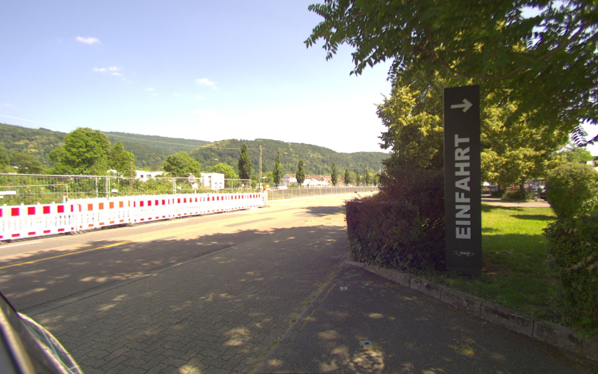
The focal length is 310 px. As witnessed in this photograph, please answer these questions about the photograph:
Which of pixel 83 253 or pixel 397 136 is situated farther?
pixel 397 136

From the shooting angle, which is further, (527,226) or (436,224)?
(527,226)

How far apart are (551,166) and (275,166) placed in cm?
2947

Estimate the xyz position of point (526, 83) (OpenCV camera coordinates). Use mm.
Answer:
(2654, -1133, 3553)

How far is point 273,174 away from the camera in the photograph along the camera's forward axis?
131 feet

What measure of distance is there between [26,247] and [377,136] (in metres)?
15.8

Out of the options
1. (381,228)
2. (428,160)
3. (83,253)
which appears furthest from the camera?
(428,160)

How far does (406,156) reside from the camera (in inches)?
617

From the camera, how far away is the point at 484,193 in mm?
4628

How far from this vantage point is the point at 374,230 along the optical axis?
507cm

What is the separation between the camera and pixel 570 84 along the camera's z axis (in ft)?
10.9

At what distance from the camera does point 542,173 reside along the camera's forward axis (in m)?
15.1

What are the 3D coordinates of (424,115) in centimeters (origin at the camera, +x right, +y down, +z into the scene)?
(621, -327, 1477)

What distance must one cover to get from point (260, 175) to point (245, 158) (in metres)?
26.4

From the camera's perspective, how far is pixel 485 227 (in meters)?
4.62

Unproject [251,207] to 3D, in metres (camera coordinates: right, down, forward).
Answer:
(-2.91, 1.45, 21.22)

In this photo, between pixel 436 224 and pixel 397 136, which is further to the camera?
pixel 397 136

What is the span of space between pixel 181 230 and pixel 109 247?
310 centimetres

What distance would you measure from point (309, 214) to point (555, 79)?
1487 cm

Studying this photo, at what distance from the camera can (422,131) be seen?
1647 centimetres

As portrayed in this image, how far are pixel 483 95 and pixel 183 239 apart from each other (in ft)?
27.4

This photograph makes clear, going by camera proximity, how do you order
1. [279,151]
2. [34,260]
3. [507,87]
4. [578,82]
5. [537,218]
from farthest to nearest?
[279,151] → [537,218] → [34,260] → [507,87] → [578,82]

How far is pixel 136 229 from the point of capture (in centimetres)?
1164
